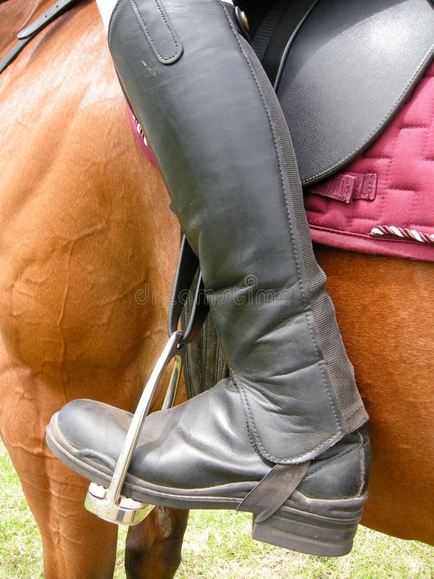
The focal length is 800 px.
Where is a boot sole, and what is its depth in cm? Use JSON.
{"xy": [278, 529], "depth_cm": 65.2}
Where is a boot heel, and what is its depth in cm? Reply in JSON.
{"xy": [308, 532], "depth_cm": 65.2}
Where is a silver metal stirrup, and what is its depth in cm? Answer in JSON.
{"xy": [113, 495], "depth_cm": 66.4}
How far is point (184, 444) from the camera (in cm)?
66.5
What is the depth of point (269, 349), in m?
0.640
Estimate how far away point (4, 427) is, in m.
0.834
